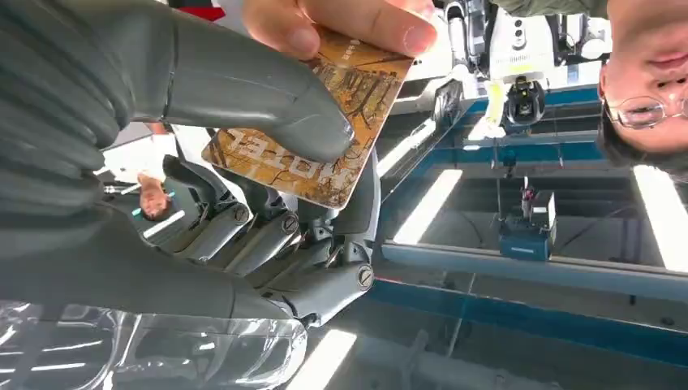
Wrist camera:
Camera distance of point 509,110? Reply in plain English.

Point 509,110 sits 212.5 centimetres from the camera.

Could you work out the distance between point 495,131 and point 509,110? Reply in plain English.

Straight-line distance, point 495,131 to point 509,110: 20.1 centimetres.

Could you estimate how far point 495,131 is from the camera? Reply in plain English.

The camera is separated from point 495,131 by 204.7 centimetres.

